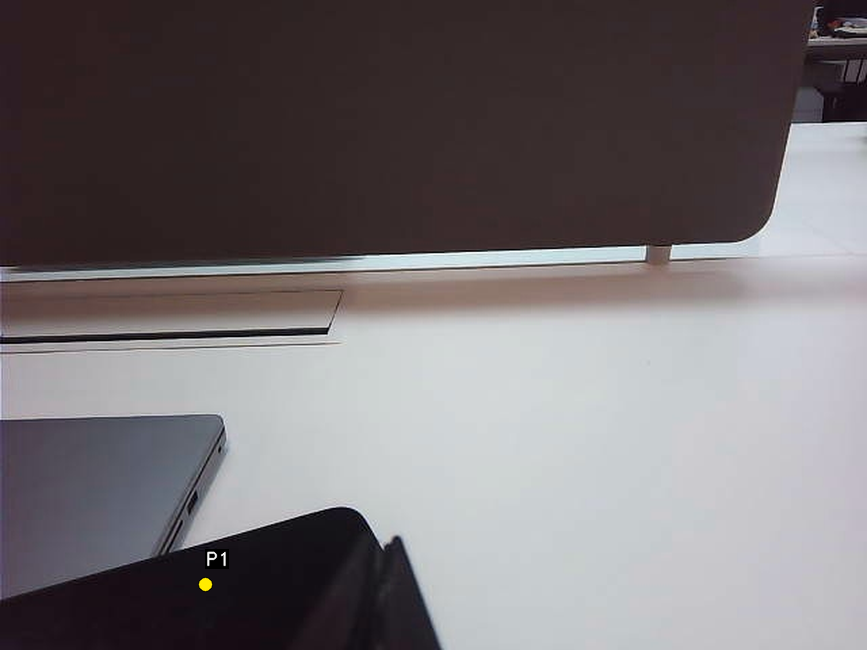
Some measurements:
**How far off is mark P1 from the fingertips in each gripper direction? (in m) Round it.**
0.10 m left; 0.17 m down; 0.11 m forward

